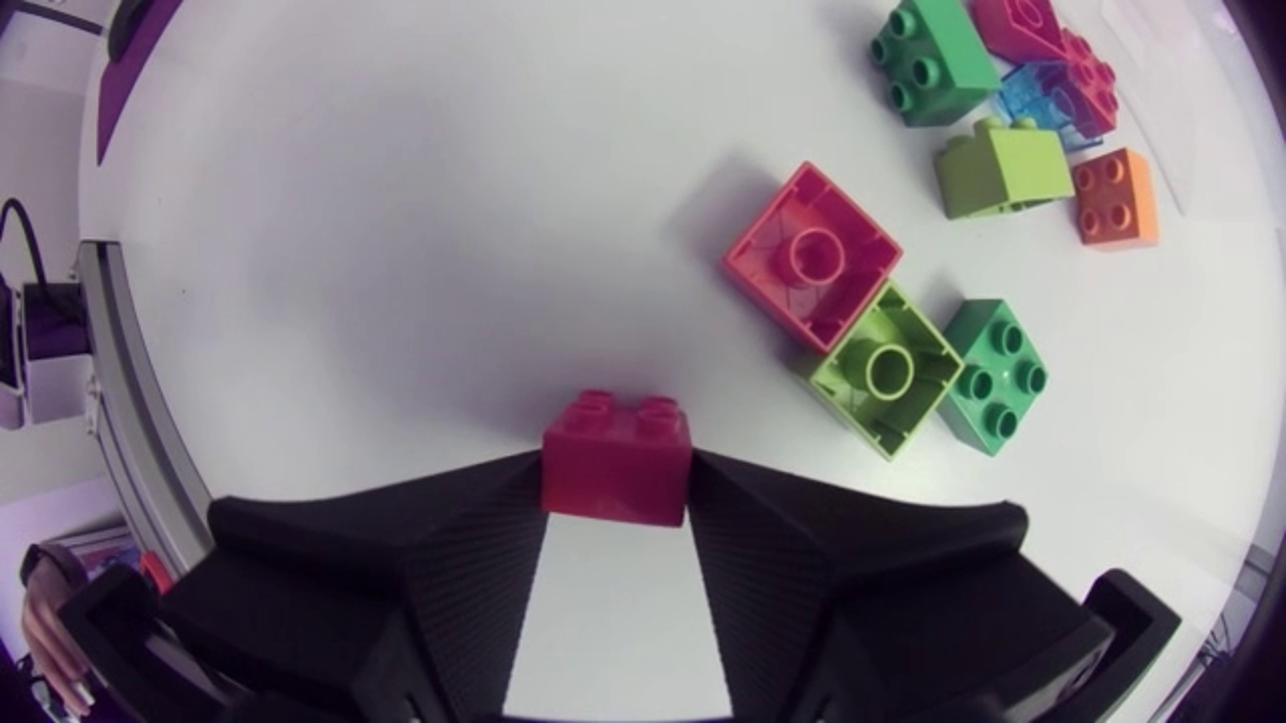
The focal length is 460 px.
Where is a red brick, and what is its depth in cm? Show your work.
Position in the image: (617, 456)
Opposite edges: (541, 449), (689, 464)
Apparent size = √((689 - 541)² + (464 - 449)²) = 149 px
Actual size ≈ 4.0 cm
Depth = focal length × actual size / apparent size = 460 × 4.0 / 149 = 12.3 cm
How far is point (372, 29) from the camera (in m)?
0.127
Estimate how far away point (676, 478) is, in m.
0.119
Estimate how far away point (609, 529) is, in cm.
12.6
